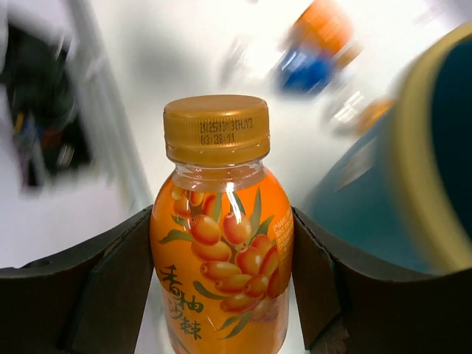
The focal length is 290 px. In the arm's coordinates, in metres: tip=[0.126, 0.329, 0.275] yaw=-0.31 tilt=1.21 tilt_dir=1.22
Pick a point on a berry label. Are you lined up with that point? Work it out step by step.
Berry label: at (221, 251)
Where the gripper would land if lowered vertically: (224, 213)
Offset right in the picture ≈ -0.003 m
Offset up in the picture ≈ -0.023 m
Picture right, in the arm's axes = (cos(yaw), sin(yaw)) = (cos(-0.31), sin(-0.31)) = (0.952, -0.305)
Picture up, in the arm's axes = (-sin(yaw), cos(yaw)) = (0.305, 0.952)
Move = offset right × picture right + offset up × picture up = -0.003 × (0.952, -0.305) + (-0.023) × (0.305, 0.952) = (-0.010, -0.021) m
New position = tip + move = (0.126, 0.329) + (-0.010, -0.021) = (0.116, 0.308) m
Length of the move = √((-0.010)² + (-0.021)²) = 0.023 m
Lined up (within 0.02 m)? 0.023 ≥ 0.02, so no
